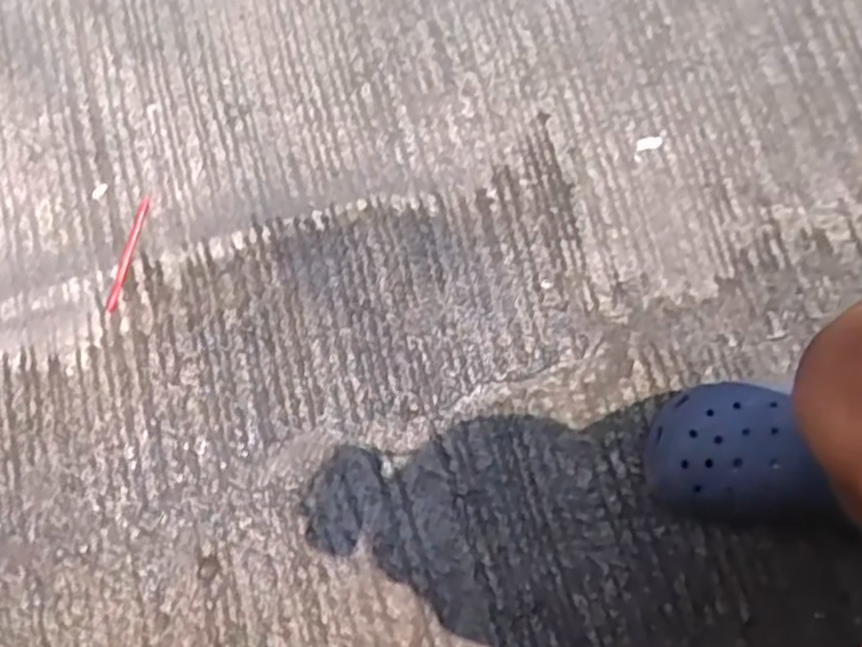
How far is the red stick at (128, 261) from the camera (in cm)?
79.1
